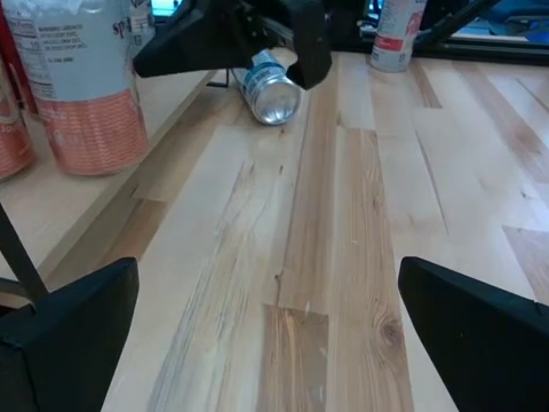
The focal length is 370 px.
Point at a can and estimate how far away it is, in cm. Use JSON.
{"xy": [70, 33], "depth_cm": 19.4}
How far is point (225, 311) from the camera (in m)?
0.24
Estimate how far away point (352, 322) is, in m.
0.24
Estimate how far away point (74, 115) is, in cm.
21.8
